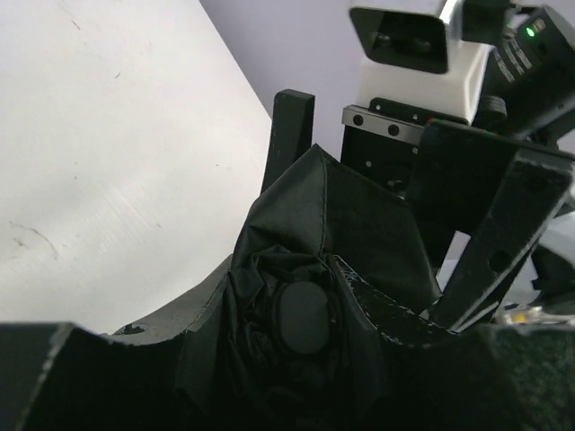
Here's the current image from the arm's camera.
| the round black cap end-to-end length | 2 centimetres. |
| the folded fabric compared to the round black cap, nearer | The round black cap. |
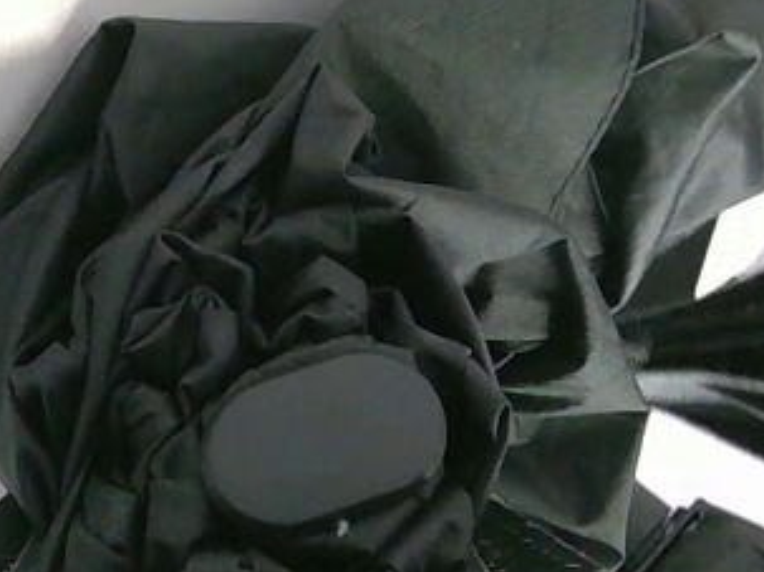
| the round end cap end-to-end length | 2 centimetres. |
